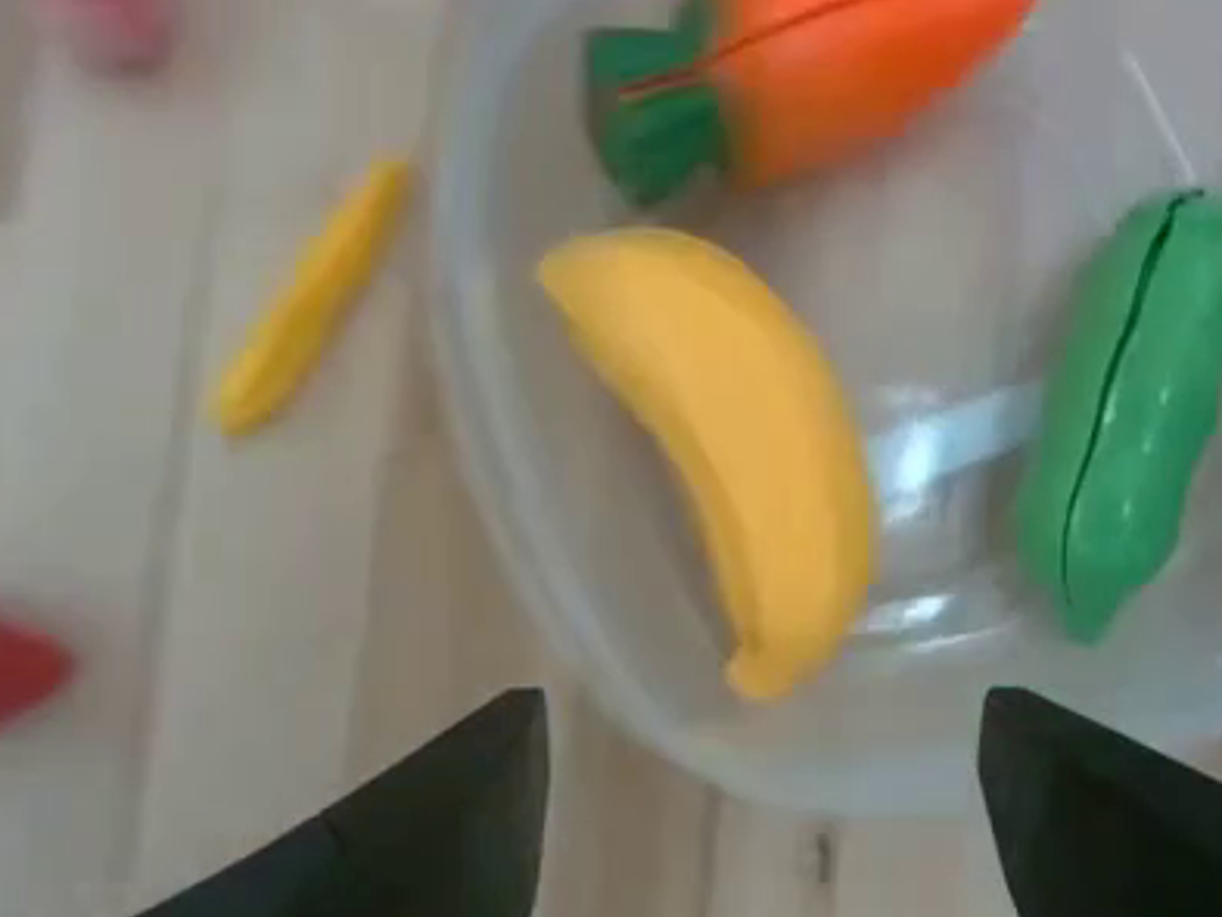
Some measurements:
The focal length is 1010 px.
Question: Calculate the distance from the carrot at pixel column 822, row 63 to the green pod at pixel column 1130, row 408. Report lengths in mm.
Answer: Looks like 83mm.

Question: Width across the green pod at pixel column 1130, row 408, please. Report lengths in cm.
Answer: Roughly 3.0cm.

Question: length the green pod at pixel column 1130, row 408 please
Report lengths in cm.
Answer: I'd say 8.5cm.

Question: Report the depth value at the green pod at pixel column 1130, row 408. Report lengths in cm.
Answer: It's 18.2cm away.

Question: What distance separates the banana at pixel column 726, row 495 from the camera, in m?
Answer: Estimated at 0.181m.

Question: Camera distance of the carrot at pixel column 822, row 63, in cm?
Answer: Around 17.7cm.

